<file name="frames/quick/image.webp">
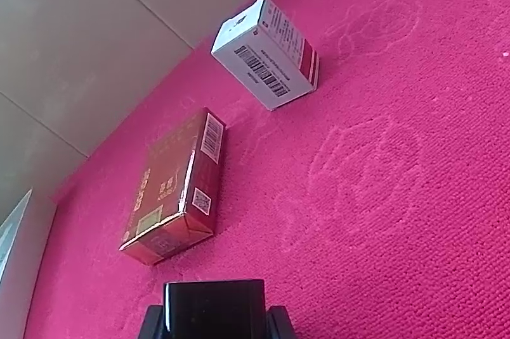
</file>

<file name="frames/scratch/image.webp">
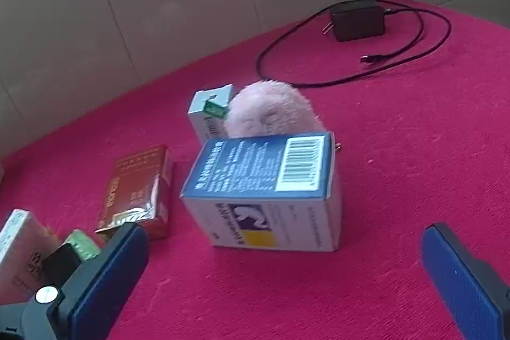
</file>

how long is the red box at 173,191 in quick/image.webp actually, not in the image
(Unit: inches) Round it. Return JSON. {"result_in": 4}
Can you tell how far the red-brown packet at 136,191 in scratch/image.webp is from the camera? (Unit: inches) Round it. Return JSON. {"result_in": 9}
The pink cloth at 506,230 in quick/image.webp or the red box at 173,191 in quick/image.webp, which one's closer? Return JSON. {"result": "pink cloth"}
